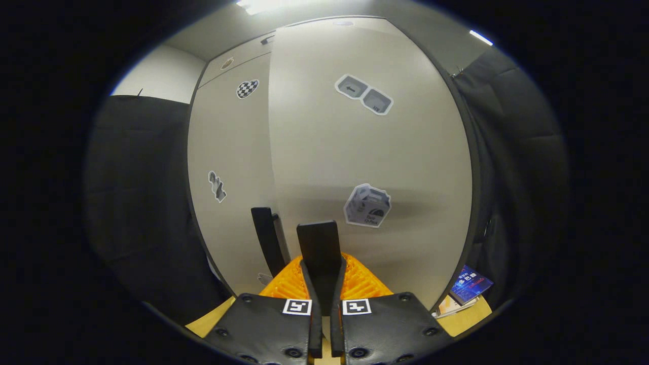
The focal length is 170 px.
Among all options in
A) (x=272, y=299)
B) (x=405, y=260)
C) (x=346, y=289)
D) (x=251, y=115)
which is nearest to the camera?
(x=272, y=299)

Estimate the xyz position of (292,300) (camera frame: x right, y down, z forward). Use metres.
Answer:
(-0.017, 0.067, 0.063)

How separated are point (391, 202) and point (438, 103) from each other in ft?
0.50

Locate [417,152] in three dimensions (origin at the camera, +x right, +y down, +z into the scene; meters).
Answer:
(0.099, -0.041, 0.153)

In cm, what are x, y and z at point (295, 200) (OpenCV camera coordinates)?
(-3.3, 1.8, 17.9)

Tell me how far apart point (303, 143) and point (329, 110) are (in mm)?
51

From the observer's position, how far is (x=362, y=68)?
0.14 metres

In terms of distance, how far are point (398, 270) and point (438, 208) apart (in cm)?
10.7

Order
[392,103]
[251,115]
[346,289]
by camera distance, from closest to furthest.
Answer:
[346,289] < [392,103] < [251,115]

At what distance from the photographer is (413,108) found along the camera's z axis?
0.15 meters

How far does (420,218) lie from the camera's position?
0.530 feet

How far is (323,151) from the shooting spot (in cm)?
16.8

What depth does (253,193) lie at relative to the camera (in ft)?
0.76

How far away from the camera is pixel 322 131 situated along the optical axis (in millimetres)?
166

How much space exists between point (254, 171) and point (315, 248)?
16.6 cm

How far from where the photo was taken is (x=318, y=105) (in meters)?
0.16

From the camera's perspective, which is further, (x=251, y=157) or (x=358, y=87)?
(x=251, y=157)

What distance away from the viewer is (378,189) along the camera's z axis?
0.17 m

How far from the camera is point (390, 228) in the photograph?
0.17 m

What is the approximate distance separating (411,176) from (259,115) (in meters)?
0.23

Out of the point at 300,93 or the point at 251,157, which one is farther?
the point at 251,157

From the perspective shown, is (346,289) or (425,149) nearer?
(346,289)

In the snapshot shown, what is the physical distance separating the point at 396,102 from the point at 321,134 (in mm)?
97
